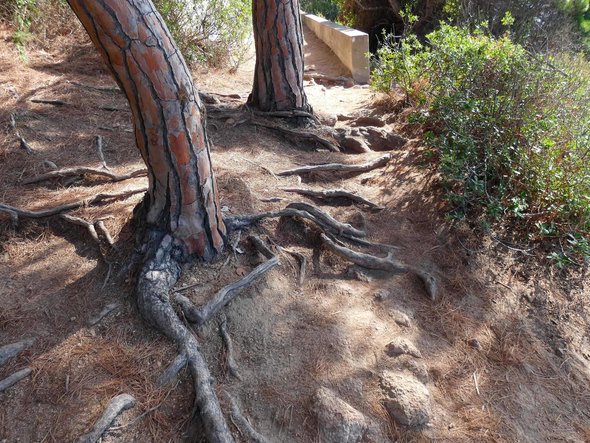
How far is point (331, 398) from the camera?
8.20ft

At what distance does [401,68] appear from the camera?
21.4 ft

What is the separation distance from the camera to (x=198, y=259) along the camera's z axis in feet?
10.4

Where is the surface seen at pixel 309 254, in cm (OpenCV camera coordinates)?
(13, 30, 360)

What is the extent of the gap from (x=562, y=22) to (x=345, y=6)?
23.3 ft

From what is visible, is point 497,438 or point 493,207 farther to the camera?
point 493,207

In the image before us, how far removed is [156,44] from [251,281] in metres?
1.74

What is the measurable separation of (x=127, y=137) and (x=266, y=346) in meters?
3.61

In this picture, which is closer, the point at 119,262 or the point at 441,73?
the point at 119,262

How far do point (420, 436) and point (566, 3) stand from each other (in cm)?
1286

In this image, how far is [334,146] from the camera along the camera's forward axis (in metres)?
5.59

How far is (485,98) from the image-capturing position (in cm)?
444

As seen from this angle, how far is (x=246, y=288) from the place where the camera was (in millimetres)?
3072

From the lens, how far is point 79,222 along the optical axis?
3399 mm

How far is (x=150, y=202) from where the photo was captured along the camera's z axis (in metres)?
3.07

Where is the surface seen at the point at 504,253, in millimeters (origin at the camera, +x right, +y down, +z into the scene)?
(2073, 315, 3870)

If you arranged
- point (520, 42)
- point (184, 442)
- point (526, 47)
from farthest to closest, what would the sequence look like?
point (520, 42), point (526, 47), point (184, 442)

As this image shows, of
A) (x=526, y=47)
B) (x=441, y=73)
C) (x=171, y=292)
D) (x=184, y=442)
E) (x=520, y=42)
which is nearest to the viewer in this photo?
(x=184, y=442)

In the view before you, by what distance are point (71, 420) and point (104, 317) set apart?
0.72 meters

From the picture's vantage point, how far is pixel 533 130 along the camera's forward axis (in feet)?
13.0

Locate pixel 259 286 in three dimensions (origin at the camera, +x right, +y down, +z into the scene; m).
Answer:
(-0.28, 0.51, 3.12)

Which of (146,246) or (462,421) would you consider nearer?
(462,421)

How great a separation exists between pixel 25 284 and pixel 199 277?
127 centimetres
